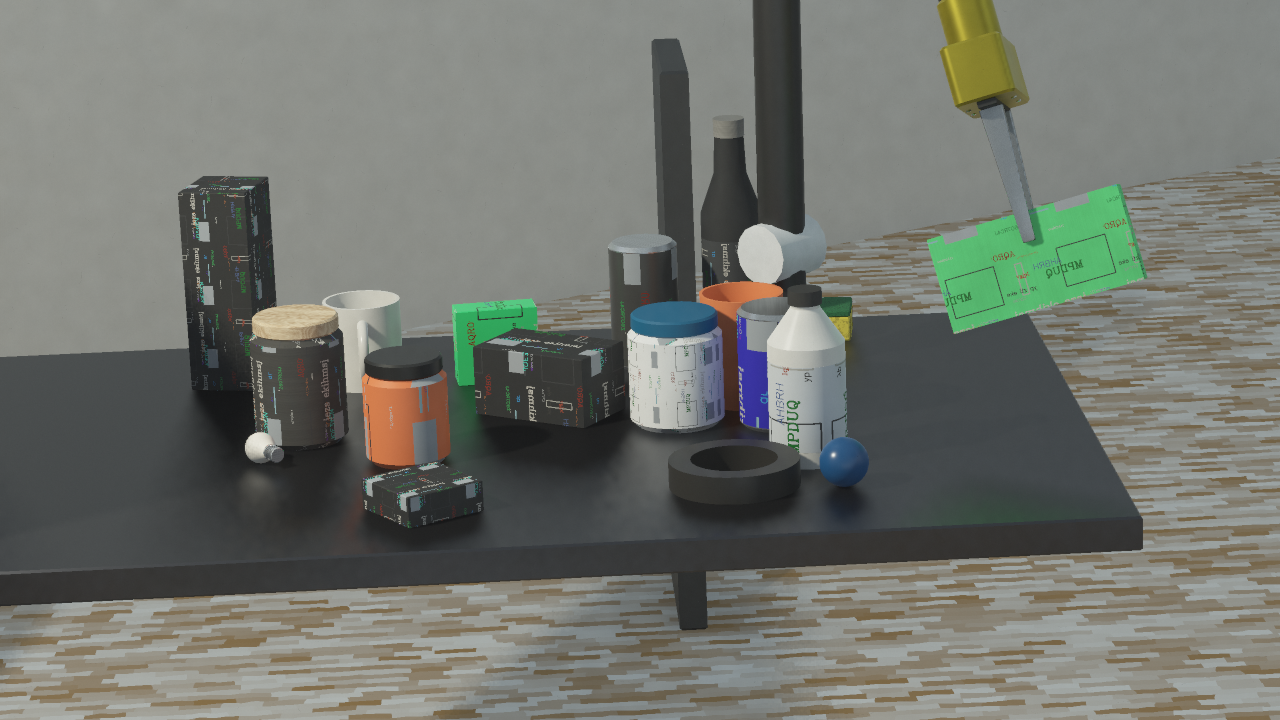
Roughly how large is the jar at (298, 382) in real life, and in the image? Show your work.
Actual size: about 13.1 cm
Edges: (294, 305), (303, 449)
Apparent size = sqrt((303 - 294)^2 + (449 - 305)^2) = 144 px
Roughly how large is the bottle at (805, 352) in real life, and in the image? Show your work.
Actual size: about 16.2 cm
Edges: (804, 284), (809, 469)
Apparent size = sqrt((809 - 804)^2 + (469 - 284)^2) = 185 px
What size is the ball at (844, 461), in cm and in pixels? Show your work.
Actual size: about 4.2 cm
Edges: (844, 437), (844, 486)
Apparent size = 486 - 437 = 49 px
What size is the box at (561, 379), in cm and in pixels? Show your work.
Actual size: about 14.0 cm
Edges: (474, 369), (624, 387)
Apparent size = sqrt((624 - 474)^2 + (387 - 369)^2) = 151 px
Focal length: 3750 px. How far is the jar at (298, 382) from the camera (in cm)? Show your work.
Depth = focal length * actual size / apparent size = 3750 * 13.1 / 144 = 341.1 cm
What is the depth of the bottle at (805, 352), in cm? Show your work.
Depth = focal length * actual size / apparent size = 3750 * 16.2 / 185 = 328.4 cm
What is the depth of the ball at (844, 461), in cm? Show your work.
Depth = focal length * actual size / apparent size = 3750 * 4.2 / 49 = 321.4 cm
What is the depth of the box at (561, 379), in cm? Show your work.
Depth = focal length * actual size / apparent size = 3750 * 14.0 / 151 = 347.7 cm
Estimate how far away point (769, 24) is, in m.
3.493
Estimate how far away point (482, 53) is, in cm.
691.7
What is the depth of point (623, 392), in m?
3.480
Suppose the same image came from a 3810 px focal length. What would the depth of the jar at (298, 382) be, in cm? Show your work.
Depth = focal length * actual size / apparent size = 3810 * 13.1 / 144 = 346.6 cm
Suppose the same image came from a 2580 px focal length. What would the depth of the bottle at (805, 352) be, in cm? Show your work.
Depth = focal length * actual size / apparent size = 2580 * 16.2 / 185 = 225.9 cm
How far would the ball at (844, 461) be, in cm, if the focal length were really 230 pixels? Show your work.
Depth = focal length * actual size / apparent size = 230 * 4.2 / 49 = 19.7 cm
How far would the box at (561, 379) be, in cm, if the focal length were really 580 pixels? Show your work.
Depth = focal length * actual size / apparent size = 580 * 14.0 / 151 = 53.8 cm
